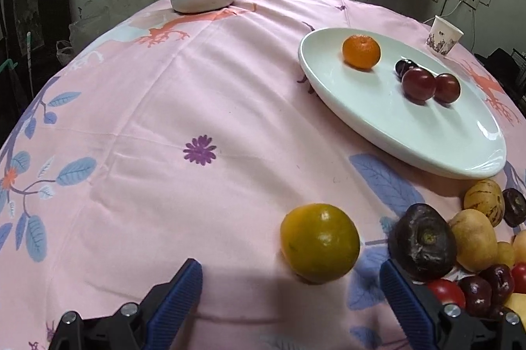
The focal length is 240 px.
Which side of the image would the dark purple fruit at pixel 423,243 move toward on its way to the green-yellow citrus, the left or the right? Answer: Left.
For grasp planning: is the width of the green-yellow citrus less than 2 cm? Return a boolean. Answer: False
